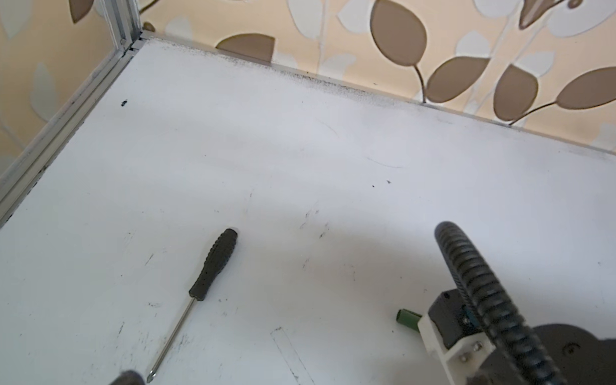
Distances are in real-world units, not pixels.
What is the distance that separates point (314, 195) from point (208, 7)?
0.343 meters

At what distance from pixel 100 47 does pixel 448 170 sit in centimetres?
56.5

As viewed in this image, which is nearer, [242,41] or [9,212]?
[9,212]

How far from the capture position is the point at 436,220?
42.5 centimetres

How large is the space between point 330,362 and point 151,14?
0.566 meters

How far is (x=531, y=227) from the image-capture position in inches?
17.49

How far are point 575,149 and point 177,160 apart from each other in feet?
2.068

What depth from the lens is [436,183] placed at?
1.516 feet

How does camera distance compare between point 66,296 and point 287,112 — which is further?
point 287,112

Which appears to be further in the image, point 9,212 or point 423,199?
point 423,199

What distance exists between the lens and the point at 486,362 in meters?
0.148

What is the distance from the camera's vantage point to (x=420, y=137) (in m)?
0.511

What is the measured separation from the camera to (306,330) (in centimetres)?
32.1

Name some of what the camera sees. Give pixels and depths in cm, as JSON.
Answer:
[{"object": "screwdriver", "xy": [208, 273], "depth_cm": 32.5}]

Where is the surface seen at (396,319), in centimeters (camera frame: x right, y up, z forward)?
(9.2, -12.2, 33.9)

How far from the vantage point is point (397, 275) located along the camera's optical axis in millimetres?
372

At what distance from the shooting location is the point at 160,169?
401 mm

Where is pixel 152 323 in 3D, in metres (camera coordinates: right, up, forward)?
(-0.141, -0.112, 0.304)
